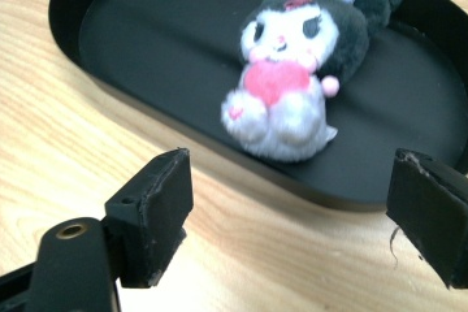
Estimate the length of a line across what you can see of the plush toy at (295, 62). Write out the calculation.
Physical span ≈ 6.2 cm
Endpoints: (241, 37), (340, 84)
Span in the image = √((340 − 241)² + (84 − 37)²) = 110 px
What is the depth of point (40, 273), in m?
0.05
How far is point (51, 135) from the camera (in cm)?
18.9
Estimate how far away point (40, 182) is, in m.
0.18
